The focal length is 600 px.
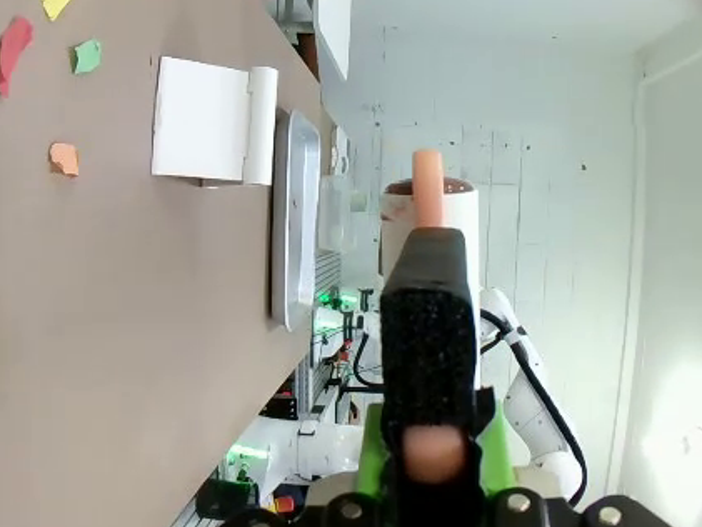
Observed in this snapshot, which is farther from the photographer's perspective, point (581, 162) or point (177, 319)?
point (581, 162)

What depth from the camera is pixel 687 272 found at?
2902mm

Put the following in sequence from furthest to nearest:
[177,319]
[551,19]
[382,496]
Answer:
[551,19] → [177,319] → [382,496]

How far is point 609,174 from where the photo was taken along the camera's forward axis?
3621 mm

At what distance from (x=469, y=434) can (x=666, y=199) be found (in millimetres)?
3584

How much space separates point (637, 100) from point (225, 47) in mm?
3632

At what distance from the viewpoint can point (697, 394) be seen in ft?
8.762

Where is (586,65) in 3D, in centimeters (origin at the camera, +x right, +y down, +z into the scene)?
(153.8, -129.7, 363.1)

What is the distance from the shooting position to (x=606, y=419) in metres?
3.688

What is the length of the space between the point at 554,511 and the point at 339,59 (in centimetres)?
163.7

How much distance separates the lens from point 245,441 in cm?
116.4

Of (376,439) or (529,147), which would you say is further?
(529,147)

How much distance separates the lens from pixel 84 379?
0.393 metres

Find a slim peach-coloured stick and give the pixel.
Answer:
(427, 174)

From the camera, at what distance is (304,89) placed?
1136 millimetres

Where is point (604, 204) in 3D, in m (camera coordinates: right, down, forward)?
(1.621, -0.373, 3.639)

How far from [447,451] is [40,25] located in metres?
0.331

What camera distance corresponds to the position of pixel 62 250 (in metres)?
0.361
